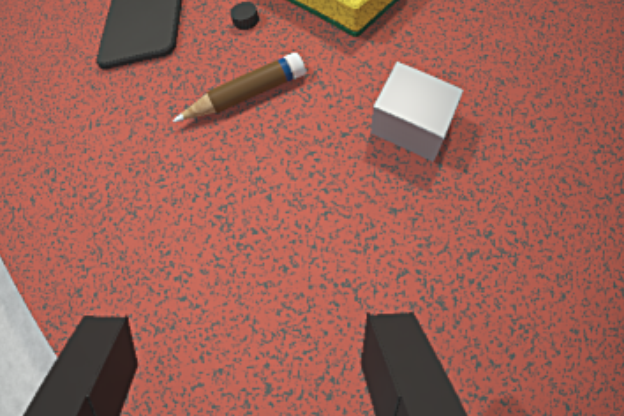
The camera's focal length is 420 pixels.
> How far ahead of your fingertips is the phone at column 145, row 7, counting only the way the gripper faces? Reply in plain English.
Roughly 26.8 cm.
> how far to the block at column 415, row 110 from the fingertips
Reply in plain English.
It measures 17.0 cm.
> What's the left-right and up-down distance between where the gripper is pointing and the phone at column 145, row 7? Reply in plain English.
Move 9.4 cm to the left and 12.5 cm up.
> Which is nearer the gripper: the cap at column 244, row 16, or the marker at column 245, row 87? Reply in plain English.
The marker is nearest.
